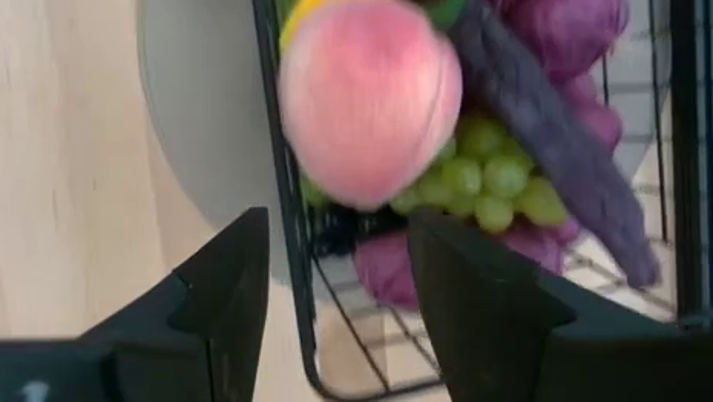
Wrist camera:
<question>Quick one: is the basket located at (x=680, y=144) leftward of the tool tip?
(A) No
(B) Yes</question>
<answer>A</answer>
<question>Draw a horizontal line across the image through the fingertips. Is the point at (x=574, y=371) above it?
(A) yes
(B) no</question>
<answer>B</answer>
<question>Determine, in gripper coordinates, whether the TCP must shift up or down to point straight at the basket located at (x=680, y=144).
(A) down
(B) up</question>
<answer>A</answer>
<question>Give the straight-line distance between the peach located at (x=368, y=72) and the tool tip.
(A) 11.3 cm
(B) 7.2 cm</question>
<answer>B</answer>
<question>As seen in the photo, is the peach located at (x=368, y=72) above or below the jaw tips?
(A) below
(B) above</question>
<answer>B</answer>
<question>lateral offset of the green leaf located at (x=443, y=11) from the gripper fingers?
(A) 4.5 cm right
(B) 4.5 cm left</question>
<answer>A</answer>
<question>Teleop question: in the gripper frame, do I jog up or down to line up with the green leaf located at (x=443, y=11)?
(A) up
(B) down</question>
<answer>A</answer>
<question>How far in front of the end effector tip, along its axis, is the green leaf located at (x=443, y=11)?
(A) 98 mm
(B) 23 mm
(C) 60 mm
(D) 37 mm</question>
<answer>A</answer>
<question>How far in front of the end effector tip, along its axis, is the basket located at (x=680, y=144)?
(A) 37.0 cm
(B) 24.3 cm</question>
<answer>B</answer>
